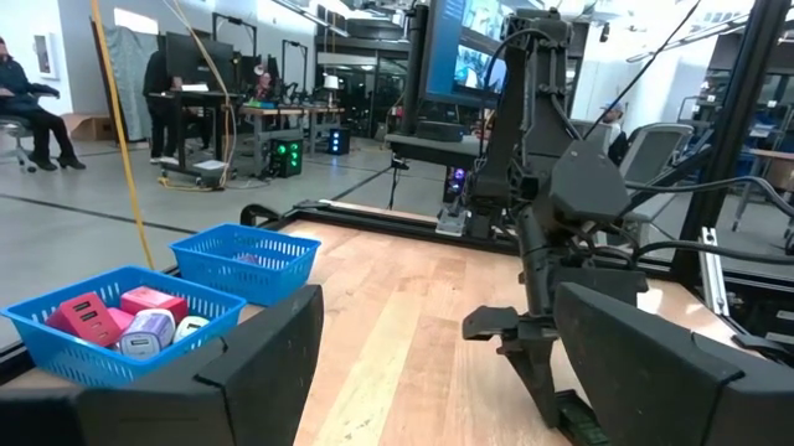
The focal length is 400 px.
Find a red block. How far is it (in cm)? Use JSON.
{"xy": [142, 299], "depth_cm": 36.7}
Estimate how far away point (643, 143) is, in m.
1.60
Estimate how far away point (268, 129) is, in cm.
436.7
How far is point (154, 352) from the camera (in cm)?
30.4
